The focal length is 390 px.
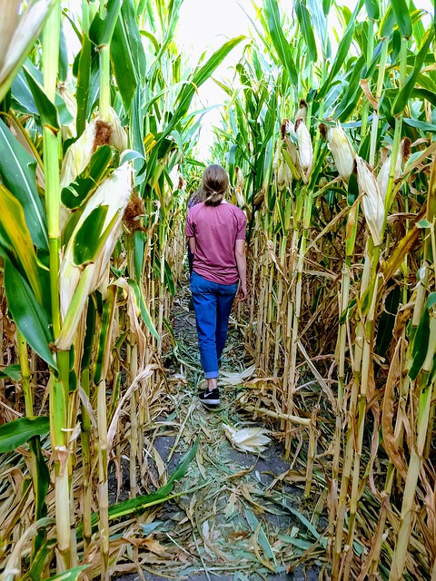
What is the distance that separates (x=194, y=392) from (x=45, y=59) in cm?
172

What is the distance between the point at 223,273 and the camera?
6.43 ft

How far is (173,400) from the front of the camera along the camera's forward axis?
1847 mm

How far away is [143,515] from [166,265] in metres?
0.91

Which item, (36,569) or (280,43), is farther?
(280,43)

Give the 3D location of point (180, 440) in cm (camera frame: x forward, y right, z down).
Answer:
(159, -15, 61)

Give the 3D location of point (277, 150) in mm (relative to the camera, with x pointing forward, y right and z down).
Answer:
(1616, 246, -579)

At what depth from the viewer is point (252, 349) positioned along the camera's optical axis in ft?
7.70

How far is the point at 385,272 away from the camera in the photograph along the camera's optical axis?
0.75 m

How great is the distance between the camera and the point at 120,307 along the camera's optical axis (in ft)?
3.61

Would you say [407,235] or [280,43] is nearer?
[407,235]

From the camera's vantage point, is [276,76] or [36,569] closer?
[36,569]

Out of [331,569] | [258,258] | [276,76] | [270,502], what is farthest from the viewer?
[258,258]

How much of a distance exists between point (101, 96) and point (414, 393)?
0.75m

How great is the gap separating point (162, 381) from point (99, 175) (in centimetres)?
147

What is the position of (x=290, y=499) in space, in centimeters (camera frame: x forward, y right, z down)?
(129, 24, 69)

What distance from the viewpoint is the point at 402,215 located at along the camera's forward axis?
0.84 m

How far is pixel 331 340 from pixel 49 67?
67.3 inches

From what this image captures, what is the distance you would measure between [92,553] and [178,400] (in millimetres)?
1163

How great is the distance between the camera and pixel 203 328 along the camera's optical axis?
1.97m

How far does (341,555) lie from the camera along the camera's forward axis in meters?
0.94

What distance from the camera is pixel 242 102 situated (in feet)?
7.83

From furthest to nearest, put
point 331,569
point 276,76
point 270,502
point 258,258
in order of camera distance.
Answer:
point 258,258 > point 276,76 > point 270,502 > point 331,569
